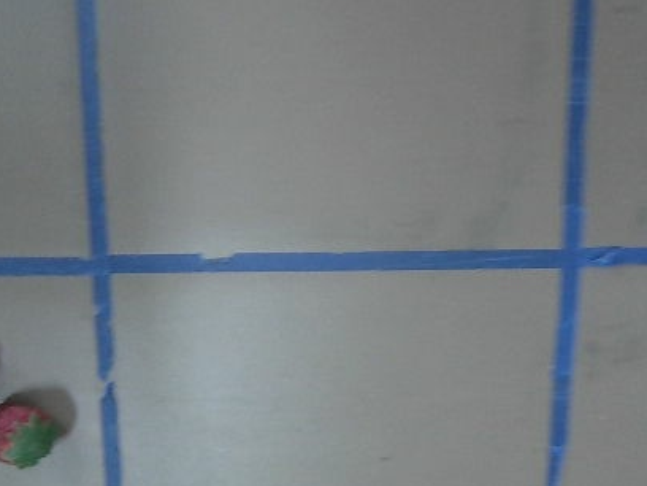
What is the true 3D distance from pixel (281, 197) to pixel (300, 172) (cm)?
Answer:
About 1.6 centimetres apart.
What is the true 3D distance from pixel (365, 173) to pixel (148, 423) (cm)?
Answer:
About 17.8 centimetres apart.
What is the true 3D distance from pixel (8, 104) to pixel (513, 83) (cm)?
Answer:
About 25.2 centimetres apart.
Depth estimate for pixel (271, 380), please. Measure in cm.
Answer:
Pixel (271, 380) sits about 38.9 centimetres away.
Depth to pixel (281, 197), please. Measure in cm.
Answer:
Its depth is about 37.7 centimetres.
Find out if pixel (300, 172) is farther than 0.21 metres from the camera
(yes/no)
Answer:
Yes
